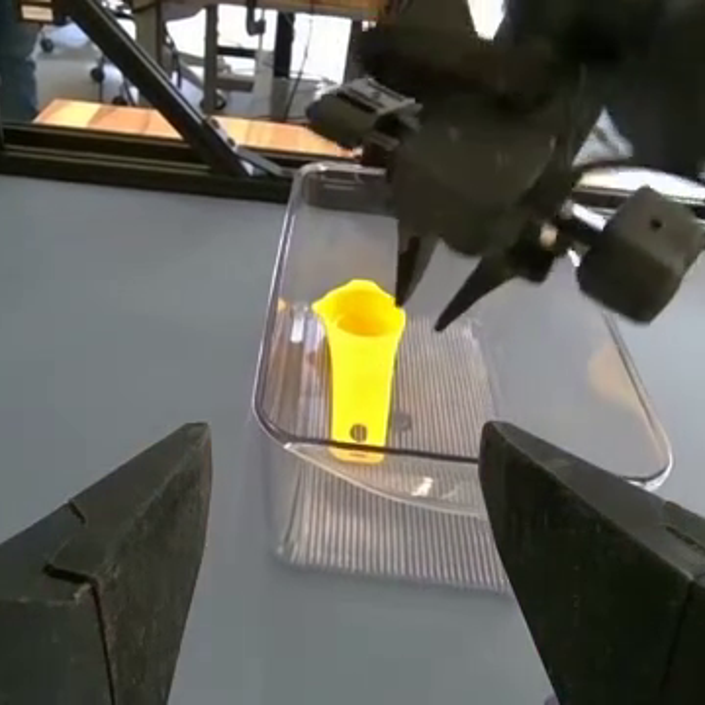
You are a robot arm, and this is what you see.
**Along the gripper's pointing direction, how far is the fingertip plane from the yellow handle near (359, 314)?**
0.271 m.

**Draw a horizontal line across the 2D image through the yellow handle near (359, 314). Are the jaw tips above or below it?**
Below.

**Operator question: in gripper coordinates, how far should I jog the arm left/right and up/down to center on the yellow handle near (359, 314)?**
Right 0.024 m and down 0.056 m.

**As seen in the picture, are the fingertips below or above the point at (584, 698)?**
Above.

